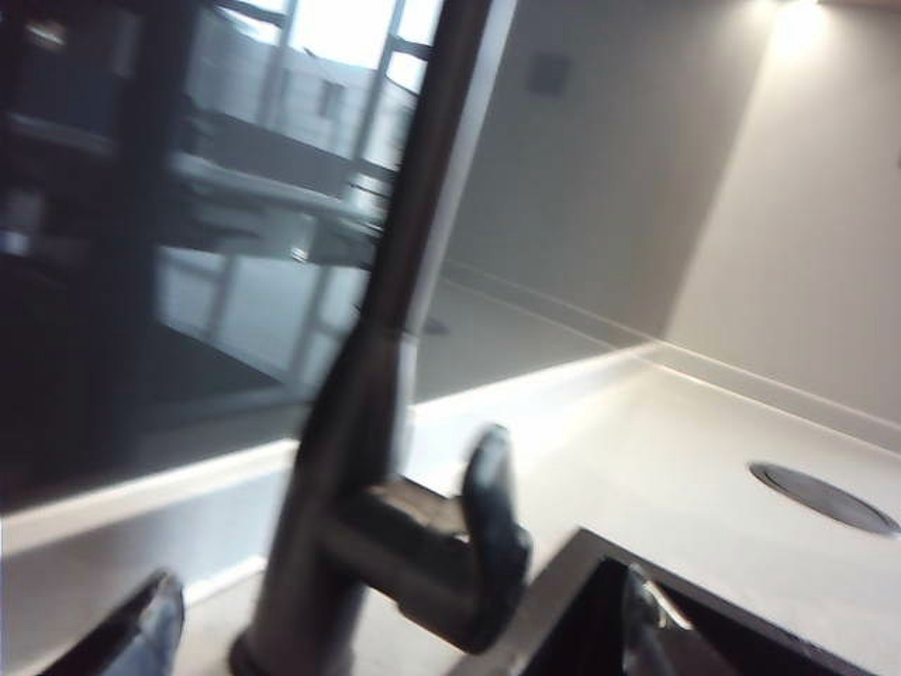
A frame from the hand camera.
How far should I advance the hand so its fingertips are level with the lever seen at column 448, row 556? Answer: About 7.9 centimetres.
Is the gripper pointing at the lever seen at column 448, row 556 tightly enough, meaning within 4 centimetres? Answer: Nope
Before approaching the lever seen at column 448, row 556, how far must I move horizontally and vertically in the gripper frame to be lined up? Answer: 0.4 centimetres right, 7.9 centimetres down.
